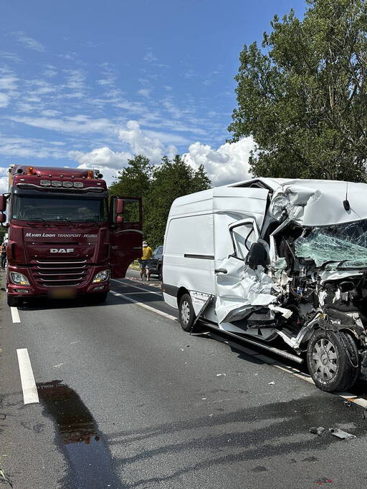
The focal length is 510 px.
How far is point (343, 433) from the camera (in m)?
4.44
